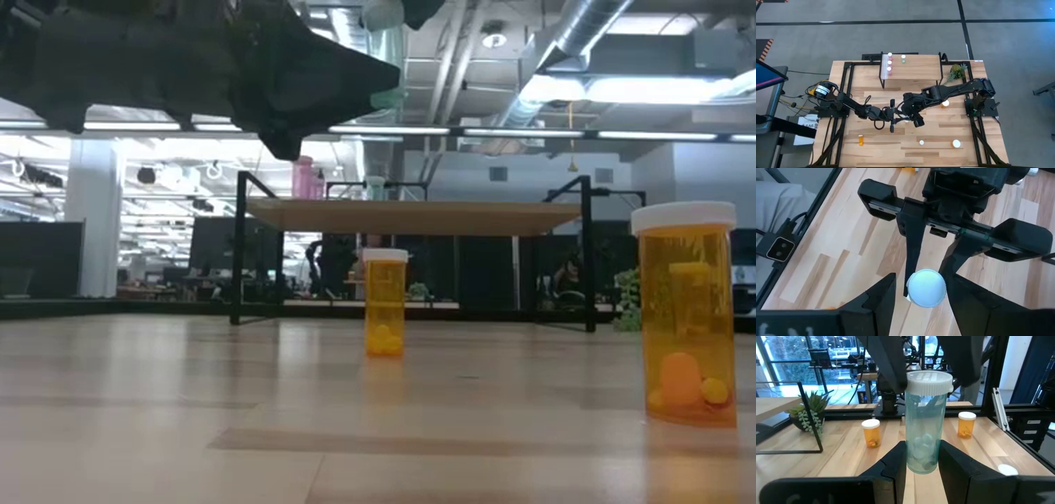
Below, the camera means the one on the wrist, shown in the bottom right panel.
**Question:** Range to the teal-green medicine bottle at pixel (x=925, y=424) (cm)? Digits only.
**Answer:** 8.4

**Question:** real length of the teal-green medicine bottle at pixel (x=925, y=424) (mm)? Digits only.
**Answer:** 65

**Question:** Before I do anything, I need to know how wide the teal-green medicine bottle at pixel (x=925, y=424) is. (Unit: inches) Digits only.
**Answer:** 0.9

